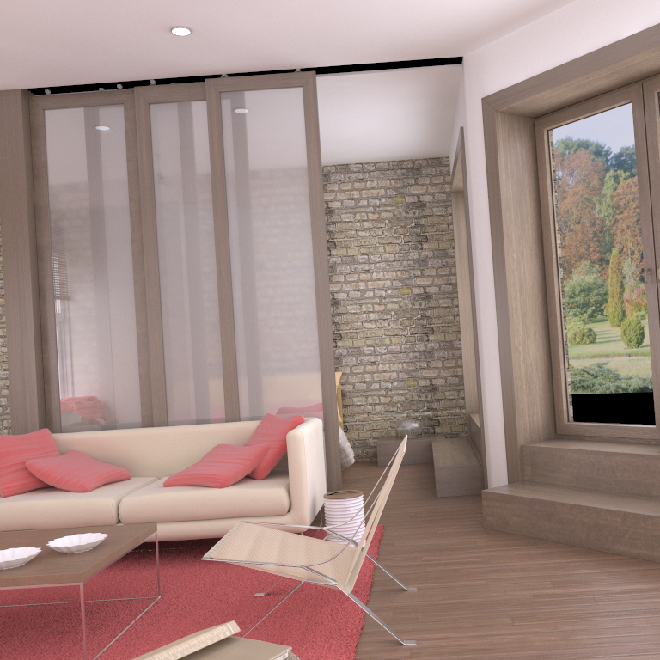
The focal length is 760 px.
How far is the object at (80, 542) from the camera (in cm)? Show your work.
Edge pixels: (47, 545), (106, 535)
Actual size ≈ 26.8 cm
Size in the image = √((106 - 47)² + (545 - 535)²) = 60 px
Depth = focal length · actual size / size in the image = 760 · 26.8 / 60 = 339.5 cm
